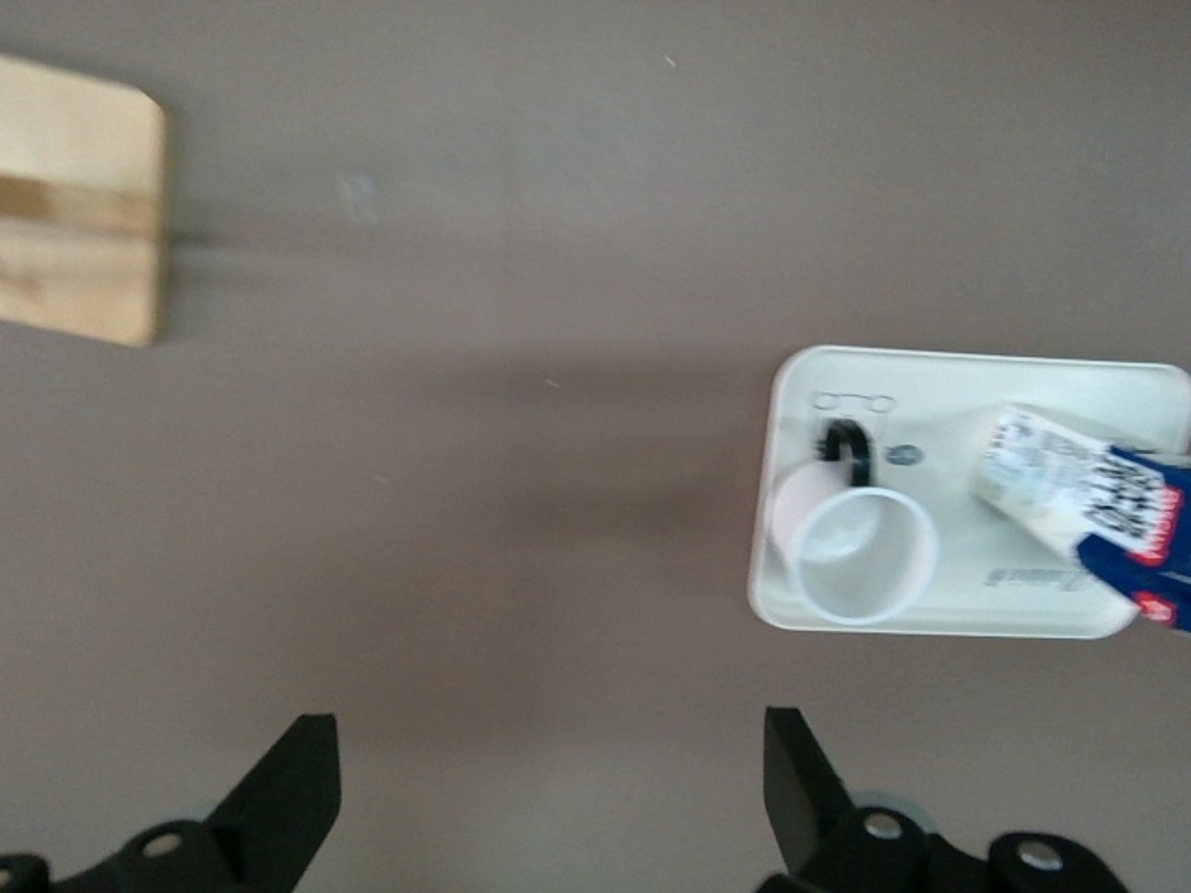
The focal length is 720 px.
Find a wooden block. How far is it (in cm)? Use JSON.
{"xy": [84, 138], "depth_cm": 44.6}
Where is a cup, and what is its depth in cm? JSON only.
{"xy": [853, 540], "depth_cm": 54.7}
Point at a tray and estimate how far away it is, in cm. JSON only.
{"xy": [923, 404], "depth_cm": 51.9}
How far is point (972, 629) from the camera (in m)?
0.569
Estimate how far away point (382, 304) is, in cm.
49.1
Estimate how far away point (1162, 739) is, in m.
0.605
